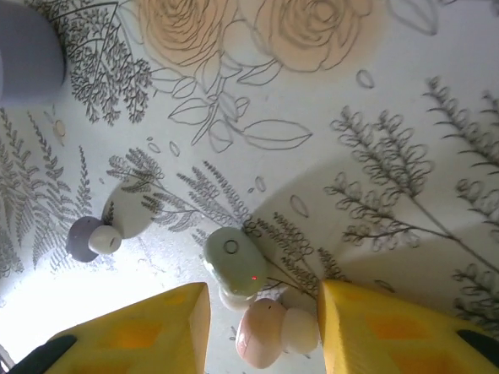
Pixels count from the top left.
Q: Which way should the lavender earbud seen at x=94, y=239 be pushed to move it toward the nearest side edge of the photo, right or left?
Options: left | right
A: left
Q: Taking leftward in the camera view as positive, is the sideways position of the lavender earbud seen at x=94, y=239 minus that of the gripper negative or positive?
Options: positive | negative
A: positive
